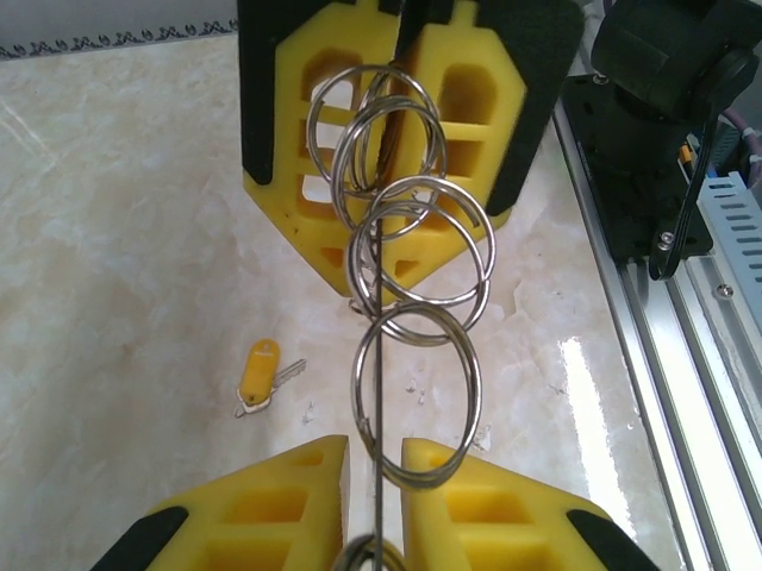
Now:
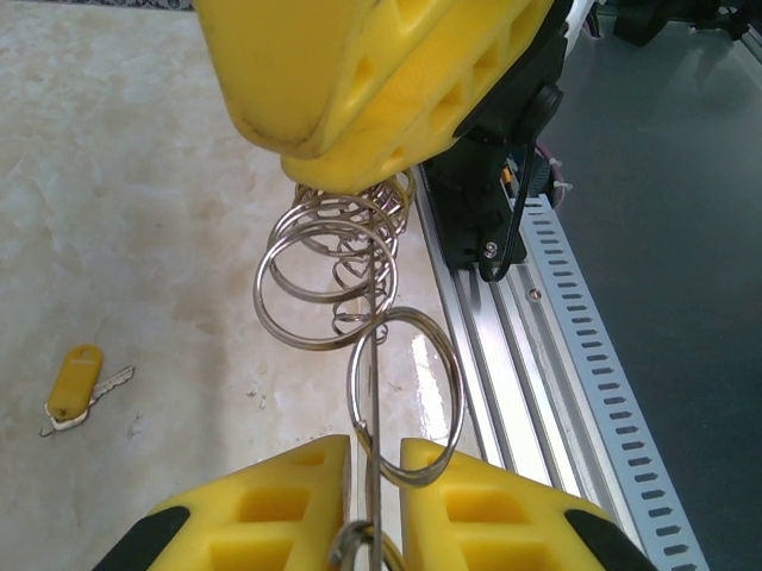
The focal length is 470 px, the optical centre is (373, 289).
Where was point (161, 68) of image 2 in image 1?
hidden
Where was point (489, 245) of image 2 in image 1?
[665, 236]
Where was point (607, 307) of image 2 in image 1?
out of view
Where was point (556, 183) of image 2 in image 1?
[753, 158]
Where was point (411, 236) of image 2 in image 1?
[570, 228]
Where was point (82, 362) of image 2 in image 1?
[264, 354]
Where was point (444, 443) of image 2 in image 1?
[613, 452]
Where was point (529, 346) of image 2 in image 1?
[717, 351]
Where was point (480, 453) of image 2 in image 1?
[655, 467]
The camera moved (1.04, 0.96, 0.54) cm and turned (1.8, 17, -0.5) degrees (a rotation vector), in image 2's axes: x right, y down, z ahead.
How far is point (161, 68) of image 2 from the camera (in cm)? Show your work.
Match in image 1: hidden, so can't triangulate
Depth: about 44.6 cm
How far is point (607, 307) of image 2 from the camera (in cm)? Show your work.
Match in image 1: out of view, so can't triangulate
Depth: about 38.8 cm
